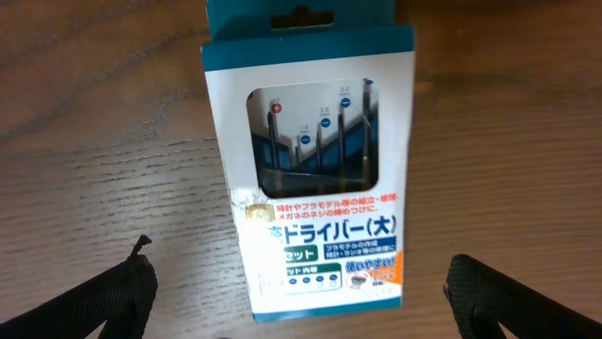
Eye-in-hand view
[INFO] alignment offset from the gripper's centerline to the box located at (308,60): 0.3 centimeters to the right, 6.1 centimeters up.
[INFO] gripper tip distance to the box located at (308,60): 7.4 centimeters.
